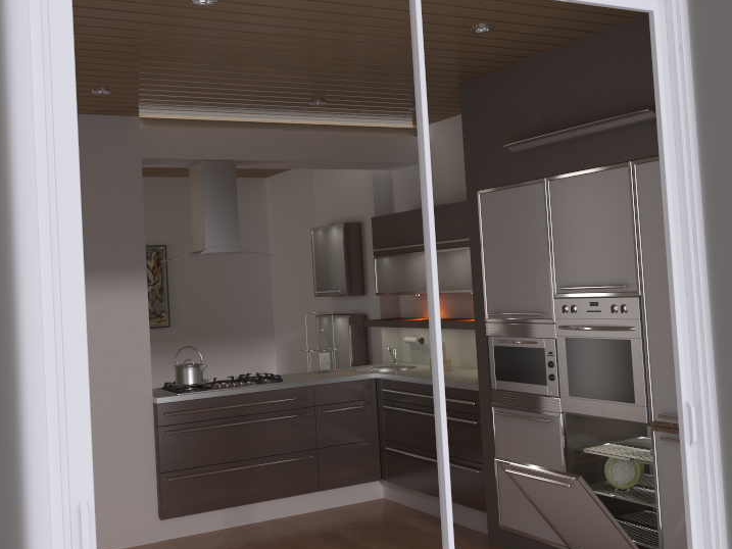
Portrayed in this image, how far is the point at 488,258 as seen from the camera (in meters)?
5.21

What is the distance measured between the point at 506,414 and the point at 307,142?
245 cm

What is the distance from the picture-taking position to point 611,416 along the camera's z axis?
4421 millimetres

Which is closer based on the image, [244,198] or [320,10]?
[320,10]

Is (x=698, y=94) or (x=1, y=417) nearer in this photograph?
(x=1, y=417)

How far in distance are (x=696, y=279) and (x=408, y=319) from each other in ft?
11.7

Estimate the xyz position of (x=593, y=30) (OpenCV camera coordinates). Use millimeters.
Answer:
(1094, -1175, 4325)

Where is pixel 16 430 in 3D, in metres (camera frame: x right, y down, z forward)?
(-0.81, 0.36, 2.10)

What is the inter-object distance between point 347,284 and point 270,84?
8.34 feet

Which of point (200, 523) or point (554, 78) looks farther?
point (200, 523)

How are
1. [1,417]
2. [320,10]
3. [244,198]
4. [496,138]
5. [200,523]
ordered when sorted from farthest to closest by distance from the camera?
[244,198]
[200,523]
[496,138]
[320,10]
[1,417]

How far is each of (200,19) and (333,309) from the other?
434 cm

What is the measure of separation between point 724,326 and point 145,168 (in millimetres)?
6002

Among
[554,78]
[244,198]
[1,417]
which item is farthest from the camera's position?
[244,198]

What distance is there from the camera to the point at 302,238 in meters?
8.68

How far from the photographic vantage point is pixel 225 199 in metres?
6.12

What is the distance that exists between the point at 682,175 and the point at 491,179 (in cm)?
192

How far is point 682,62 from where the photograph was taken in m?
3.28

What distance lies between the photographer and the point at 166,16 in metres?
3.71

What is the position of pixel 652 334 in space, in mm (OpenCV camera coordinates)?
(1316, 273, 4180)

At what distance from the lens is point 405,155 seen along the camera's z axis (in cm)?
676

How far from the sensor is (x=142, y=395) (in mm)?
5718

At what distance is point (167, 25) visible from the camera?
383cm
